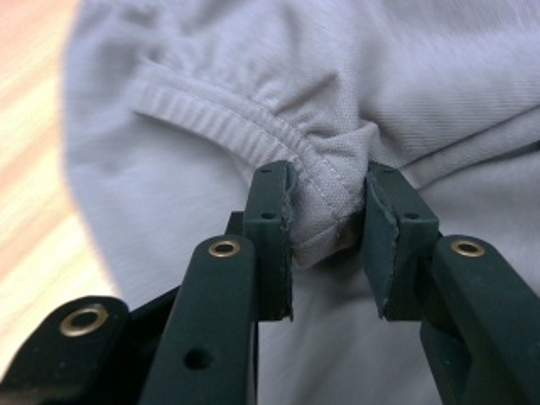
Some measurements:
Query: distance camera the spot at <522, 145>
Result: Roughly 0.120 m.
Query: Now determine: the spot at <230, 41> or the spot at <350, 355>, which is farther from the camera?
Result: The spot at <230, 41>.
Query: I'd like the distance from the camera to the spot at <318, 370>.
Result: Roughly 0.099 m.
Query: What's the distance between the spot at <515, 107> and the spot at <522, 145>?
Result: Roughly 0.014 m.
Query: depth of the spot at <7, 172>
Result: Roughly 0.173 m.
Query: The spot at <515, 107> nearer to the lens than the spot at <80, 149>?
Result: Yes.
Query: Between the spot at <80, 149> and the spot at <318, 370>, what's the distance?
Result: Roughly 0.135 m.
